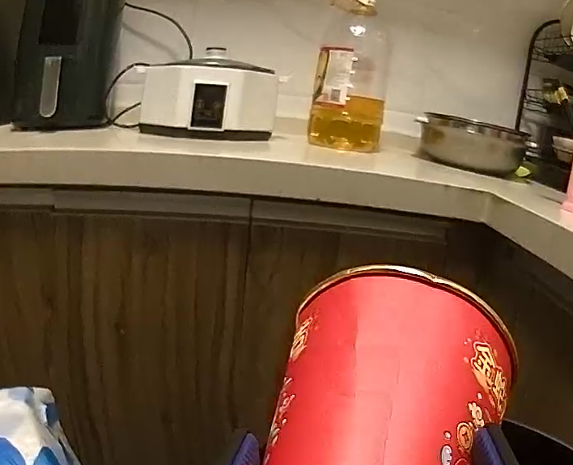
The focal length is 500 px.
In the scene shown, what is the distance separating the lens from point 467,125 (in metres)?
1.001

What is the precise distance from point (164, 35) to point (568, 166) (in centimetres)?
101.8

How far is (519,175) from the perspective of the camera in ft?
3.771

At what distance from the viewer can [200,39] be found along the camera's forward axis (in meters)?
1.126

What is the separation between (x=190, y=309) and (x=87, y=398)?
0.247 metres

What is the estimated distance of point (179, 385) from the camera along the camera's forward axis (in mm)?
744

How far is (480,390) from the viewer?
121mm

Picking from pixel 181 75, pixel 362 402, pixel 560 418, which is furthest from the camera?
pixel 181 75

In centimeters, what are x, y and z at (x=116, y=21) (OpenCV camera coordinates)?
(-38.2, -47.2, 97.4)

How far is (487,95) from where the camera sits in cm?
121.6

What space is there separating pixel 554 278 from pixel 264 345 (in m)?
0.431

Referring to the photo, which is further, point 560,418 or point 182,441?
point 182,441

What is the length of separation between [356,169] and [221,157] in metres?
0.186

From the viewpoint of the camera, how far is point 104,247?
2.232ft

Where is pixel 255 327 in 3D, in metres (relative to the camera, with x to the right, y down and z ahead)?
(-0.048, 0.141, 0.729)

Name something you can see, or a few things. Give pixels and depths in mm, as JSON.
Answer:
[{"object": "red cup", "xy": [385, 425], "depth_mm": 105}]

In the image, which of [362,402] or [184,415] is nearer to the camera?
[362,402]

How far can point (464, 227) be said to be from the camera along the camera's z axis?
0.711m
